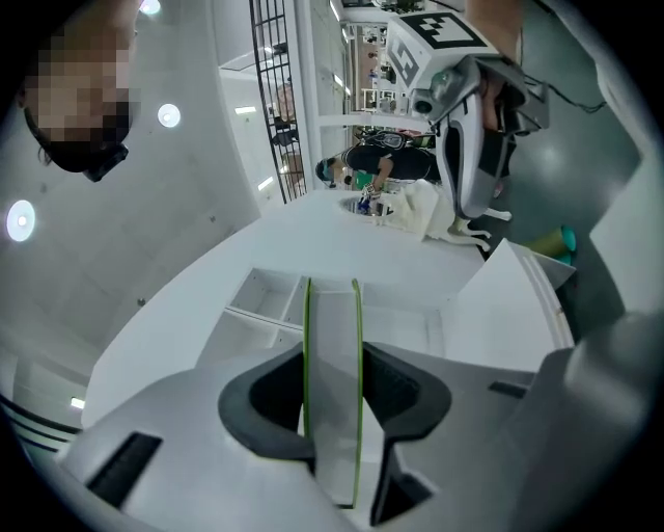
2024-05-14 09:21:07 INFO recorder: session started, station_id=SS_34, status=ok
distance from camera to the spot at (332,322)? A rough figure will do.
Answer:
Approximately 0.09 meters.
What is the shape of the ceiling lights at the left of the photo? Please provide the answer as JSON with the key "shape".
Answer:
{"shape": "round"}
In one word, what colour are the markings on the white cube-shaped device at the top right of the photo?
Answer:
Black
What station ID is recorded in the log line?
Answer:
SS_34
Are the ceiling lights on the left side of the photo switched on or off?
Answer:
Switched on
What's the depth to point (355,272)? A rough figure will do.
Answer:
It's roughly 1.10 meters from the lens.
